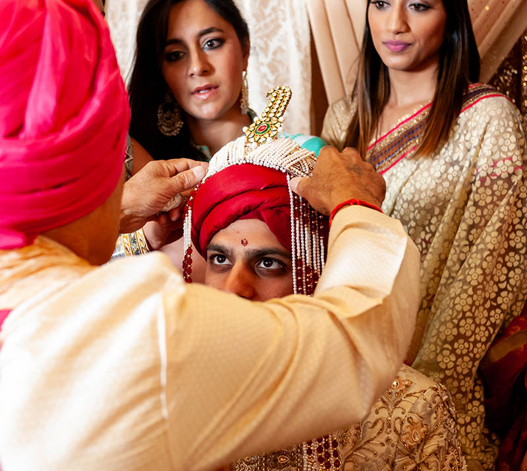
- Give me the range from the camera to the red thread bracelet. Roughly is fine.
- 1.2 meters.
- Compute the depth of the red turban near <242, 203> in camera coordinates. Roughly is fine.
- 1.5 meters.
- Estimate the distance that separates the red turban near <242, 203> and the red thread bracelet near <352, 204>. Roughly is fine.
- 0.3 meters.
